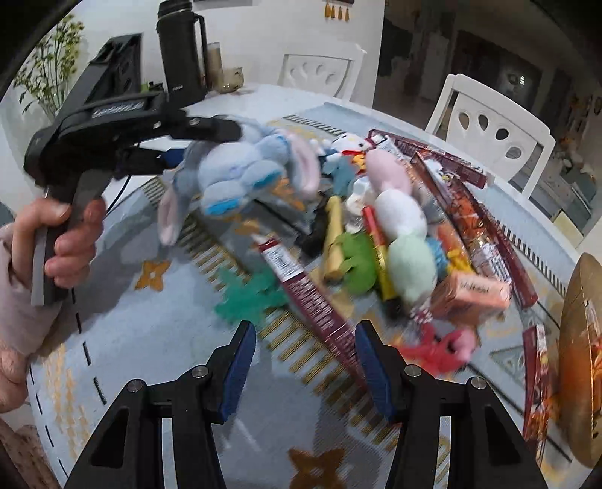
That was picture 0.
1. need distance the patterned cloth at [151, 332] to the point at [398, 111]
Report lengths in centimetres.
369.9 cm
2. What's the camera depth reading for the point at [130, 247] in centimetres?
19.3 cm
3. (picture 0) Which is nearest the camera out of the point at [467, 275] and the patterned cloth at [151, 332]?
The point at [467, 275]
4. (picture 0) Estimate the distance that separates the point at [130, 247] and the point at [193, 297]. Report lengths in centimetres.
10.8 cm
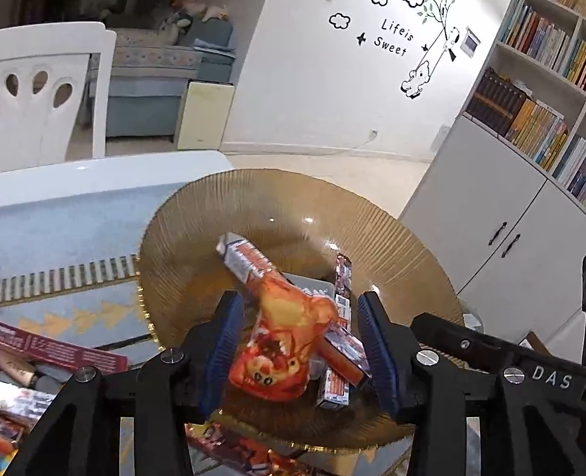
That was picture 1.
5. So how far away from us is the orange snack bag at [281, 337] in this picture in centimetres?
17.9 cm
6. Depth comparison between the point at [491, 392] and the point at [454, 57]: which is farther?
The point at [454, 57]
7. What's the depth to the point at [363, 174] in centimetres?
257.0 cm
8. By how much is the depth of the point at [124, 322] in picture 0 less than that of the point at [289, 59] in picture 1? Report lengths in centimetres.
162.5 cm
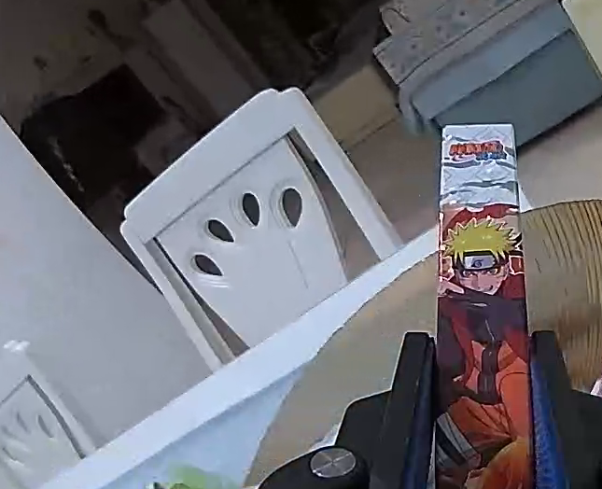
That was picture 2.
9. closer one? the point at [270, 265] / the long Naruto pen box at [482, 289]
The long Naruto pen box at [482, 289]
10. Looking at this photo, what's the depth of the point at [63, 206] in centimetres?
179.3 cm
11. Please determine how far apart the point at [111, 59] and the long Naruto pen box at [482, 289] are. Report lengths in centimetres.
500.0 cm
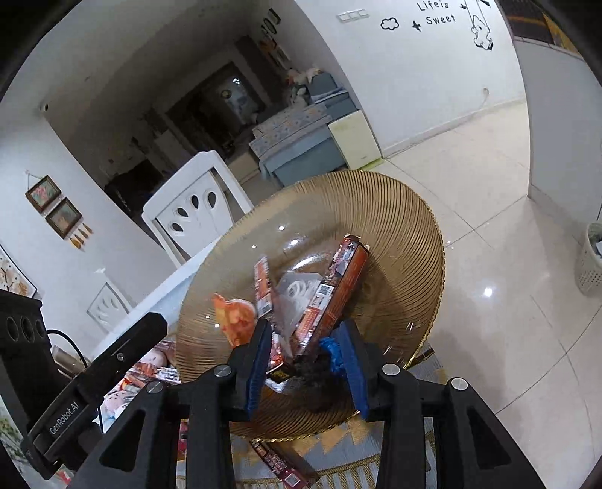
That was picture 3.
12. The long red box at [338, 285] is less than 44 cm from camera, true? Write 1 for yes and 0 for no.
1
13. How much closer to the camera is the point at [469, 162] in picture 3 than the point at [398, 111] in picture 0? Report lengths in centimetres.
138.0 cm
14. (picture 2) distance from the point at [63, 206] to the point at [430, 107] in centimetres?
131.4 cm
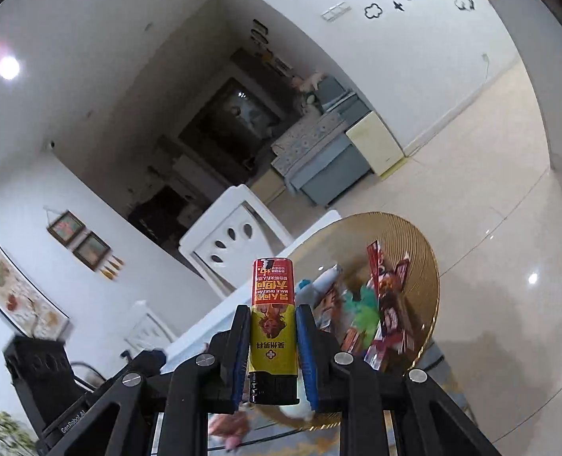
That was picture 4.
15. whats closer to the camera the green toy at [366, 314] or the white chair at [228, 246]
The green toy
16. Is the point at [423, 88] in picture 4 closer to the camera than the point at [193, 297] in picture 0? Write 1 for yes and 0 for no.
0
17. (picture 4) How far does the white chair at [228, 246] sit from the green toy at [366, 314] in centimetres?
67.6 cm
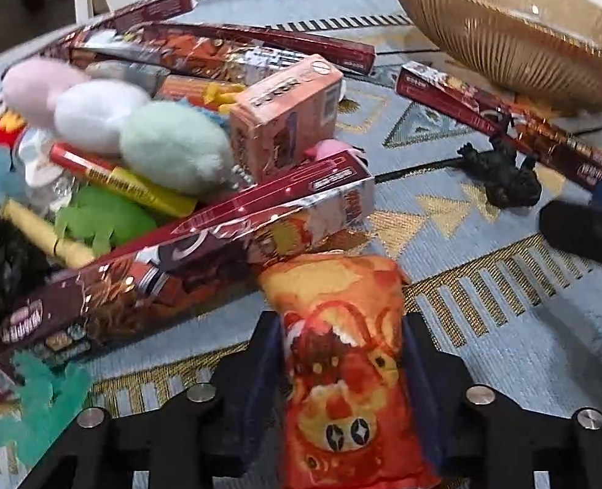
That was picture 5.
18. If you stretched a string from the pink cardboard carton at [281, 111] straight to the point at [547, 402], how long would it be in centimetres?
15.5 cm
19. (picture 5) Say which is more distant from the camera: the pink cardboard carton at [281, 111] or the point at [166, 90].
The point at [166, 90]
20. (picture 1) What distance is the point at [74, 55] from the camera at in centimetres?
38.0 cm
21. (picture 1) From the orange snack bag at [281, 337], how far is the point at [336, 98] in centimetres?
238.1 cm
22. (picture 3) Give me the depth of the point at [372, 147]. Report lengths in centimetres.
167.0 cm
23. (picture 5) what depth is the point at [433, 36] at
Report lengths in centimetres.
22.8 cm
